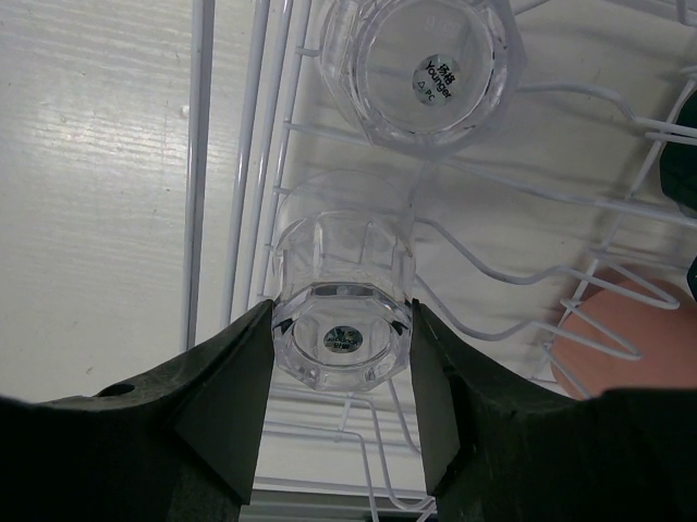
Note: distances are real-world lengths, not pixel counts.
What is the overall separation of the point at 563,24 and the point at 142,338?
0.277 meters

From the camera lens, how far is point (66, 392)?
0.889ft

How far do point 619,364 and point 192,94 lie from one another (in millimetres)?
235

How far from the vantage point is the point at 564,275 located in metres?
0.256

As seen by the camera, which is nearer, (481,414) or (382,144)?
(481,414)

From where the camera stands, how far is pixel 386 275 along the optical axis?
13.8 centimetres

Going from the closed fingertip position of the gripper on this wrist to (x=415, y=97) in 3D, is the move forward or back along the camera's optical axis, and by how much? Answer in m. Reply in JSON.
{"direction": "back", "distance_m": 0.036}

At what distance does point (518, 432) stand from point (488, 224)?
7.88 inches

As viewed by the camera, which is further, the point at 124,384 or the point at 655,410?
the point at 124,384

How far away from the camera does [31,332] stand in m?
0.247

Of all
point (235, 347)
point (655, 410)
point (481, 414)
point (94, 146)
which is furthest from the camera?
point (94, 146)

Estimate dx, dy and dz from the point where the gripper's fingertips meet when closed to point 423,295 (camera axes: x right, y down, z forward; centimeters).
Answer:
(4.5, 0.3, 10.6)

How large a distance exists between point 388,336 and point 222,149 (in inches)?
4.88

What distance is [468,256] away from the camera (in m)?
0.244

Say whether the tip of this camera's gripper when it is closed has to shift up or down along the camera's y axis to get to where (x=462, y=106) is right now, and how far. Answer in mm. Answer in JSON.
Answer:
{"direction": "up", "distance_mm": 60}

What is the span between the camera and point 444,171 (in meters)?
0.219

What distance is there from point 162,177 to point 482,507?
0.200m

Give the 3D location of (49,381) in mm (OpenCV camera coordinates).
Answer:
(-193, 77, 266)

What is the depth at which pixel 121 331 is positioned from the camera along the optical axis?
0.251 m

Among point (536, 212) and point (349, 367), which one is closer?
point (349, 367)

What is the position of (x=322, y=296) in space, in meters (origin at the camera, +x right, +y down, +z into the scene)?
(-0.011, 0.012, 0.134)

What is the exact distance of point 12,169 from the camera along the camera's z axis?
20.1cm

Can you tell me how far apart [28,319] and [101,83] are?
146 mm

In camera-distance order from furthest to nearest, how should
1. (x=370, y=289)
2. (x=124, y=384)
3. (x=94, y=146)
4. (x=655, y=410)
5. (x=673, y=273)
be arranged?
1. (x=673, y=273)
2. (x=94, y=146)
3. (x=370, y=289)
4. (x=124, y=384)
5. (x=655, y=410)

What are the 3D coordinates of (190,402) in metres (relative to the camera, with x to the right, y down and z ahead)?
(-0.028, 0.025, 0.072)

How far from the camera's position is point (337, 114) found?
7.90 inches

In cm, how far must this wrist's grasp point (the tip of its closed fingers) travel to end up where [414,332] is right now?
2.9
